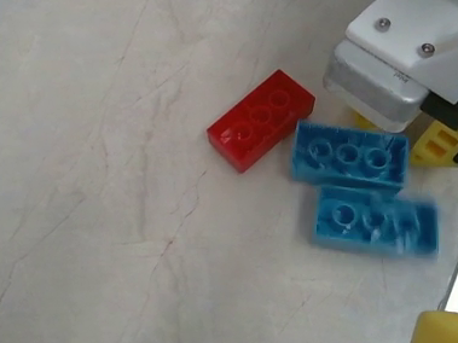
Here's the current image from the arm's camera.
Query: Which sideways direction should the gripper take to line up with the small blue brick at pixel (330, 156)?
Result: Right
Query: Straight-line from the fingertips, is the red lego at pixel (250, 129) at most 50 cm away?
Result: Yes
